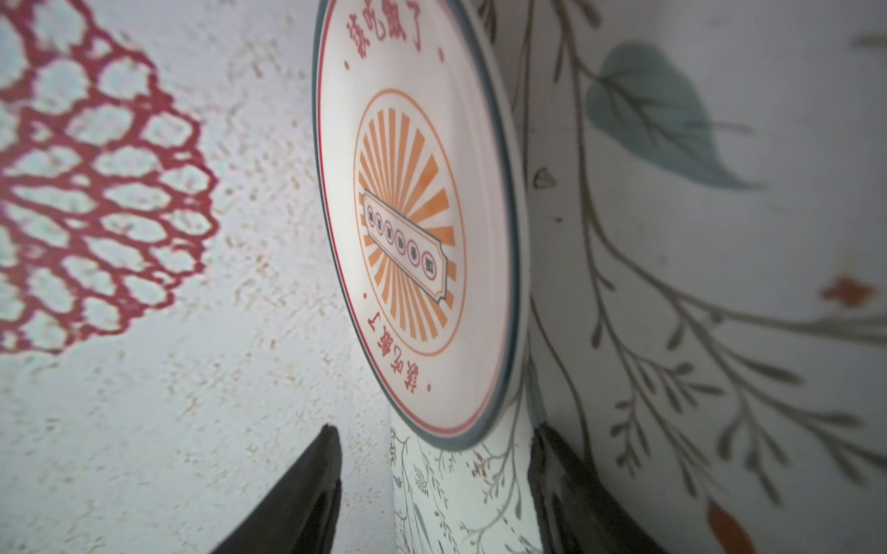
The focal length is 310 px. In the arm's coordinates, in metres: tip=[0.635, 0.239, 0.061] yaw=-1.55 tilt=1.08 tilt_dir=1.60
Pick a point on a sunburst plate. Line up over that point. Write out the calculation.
Sunburst plate: pixel (408, 225)
Spot straight below the gripper: (468, 429)
Error right in the picture ≈ -0.066 m
Error up in the picture ≈ 0.042 m
Picture right, in the arm's axes = (cos(yaw), sin(yaw)) = (cos(-1.55), sin(-1.55)) = (0.021, -1.000)
Picture up, in the arm's axes = (-sin(yaw), cos(yaw)) = (1.000, 0.021)
Move = error right × picture right + error up × picture up = -0.066 × (0.021, -1.000) + 0.042 × (1.000, 0.021) = (0.041, 0.067) m
Goal = tip + move = (0.635, 0.239) + (0.041, 0.067) = (0.676, 0.306) m
Distance to move = √(0.041² + 0.067²) = 0.079 m
Lined up already (within 0.02 m)? 0.079 ≥ 0.02, so no
